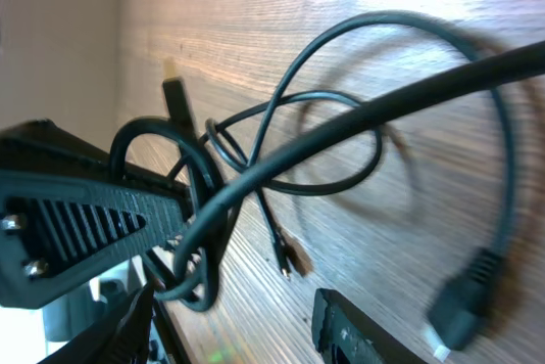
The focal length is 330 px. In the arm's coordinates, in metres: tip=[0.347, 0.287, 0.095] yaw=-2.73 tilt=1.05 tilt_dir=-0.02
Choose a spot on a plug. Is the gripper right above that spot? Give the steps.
Plug: pixel (459, 311)
Going straight down, the gripper lands at: (435, 252)
Gap right in the image ≈ 0.016 m
Gap up in the image ≈ -0.018 m
Image right, in the arm's axes = (cos(yaw), sin(yaw)) = (cos(-2.73), sin(-2.73)) = (-0.916, -0.400)
Image up, in the arm's axes = (-sin(yaw), cos(yaw)) = (0.400, -0.916)
Move = gap right × image right + gap up × image up = 0.016 × (-0.916, -0.400) + (-0.018) × (0.400, -0.916) = (-0.022, 0.010) m
New position = tip + move = (0.347, 0.287) + (-0.022, 0.010) = (0.325, 0.297) m
Distance to move = √((-0.022)² + 0.010²) = 0.024 m
Lined up (within 0.02 m)? 0.024 ≥ 0.02, so no
